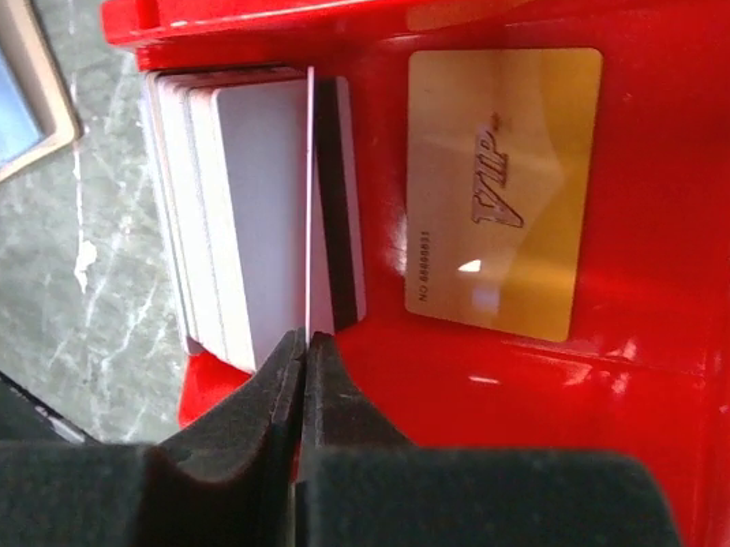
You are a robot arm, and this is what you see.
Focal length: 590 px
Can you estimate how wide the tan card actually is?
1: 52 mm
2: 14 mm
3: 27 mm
1: 52 mm
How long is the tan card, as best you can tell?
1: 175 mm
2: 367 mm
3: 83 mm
3: 83 mm
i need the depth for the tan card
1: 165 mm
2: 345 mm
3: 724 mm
1: 165 mm
